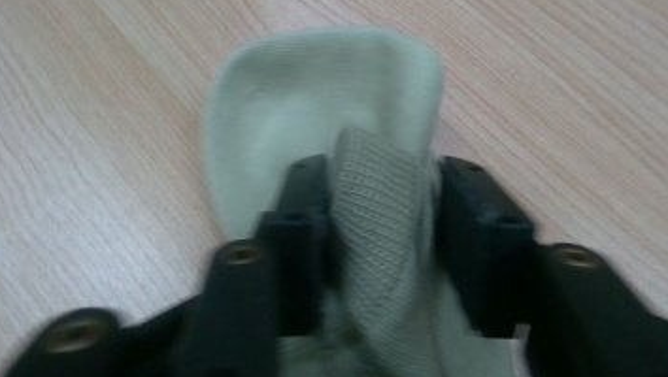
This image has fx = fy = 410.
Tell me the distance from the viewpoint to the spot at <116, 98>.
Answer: 12.2 centimetres
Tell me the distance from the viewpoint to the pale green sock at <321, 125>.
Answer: 10.3 centimetres
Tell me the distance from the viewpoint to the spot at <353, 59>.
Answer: 10.3 centimetres
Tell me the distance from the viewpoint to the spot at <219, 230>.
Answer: 10.6 centimetres
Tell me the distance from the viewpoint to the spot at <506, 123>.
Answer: 12.8 centimetres
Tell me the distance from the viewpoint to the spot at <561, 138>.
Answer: 12.8 centimetres
